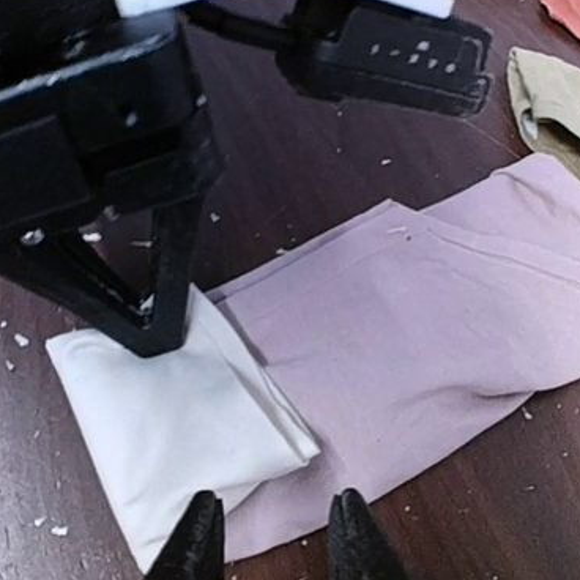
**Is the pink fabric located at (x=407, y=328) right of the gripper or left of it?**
Right

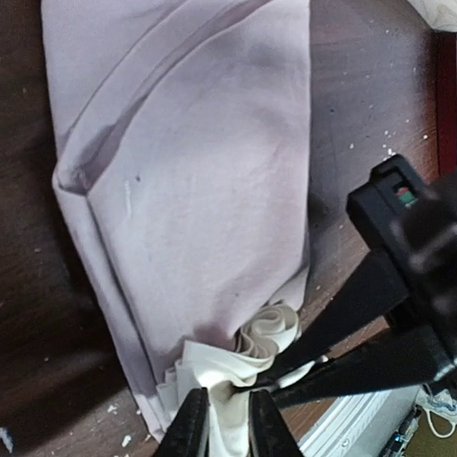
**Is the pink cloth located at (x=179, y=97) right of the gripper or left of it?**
Left

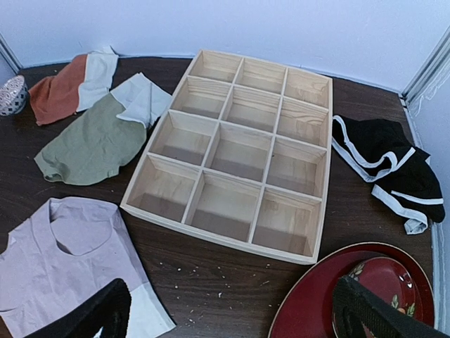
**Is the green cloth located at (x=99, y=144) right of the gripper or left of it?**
Left

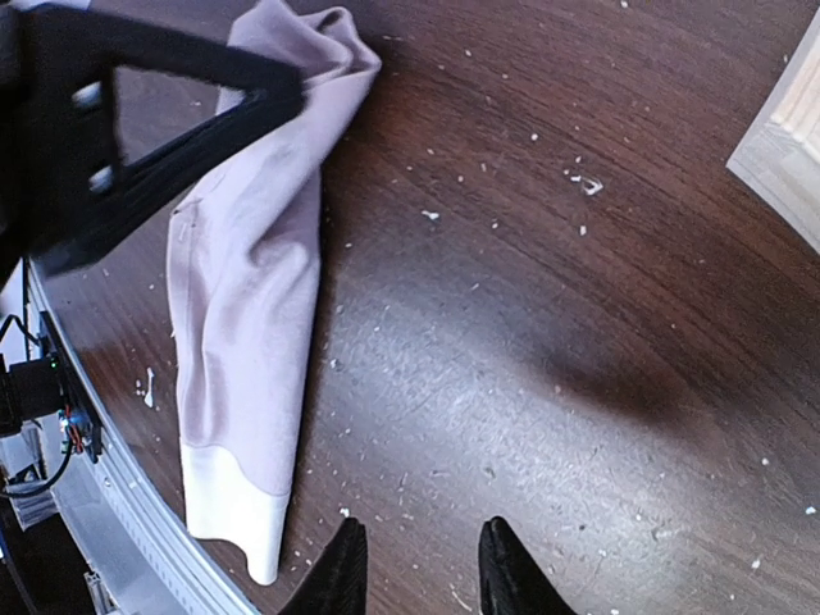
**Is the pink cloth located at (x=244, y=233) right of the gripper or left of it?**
Left

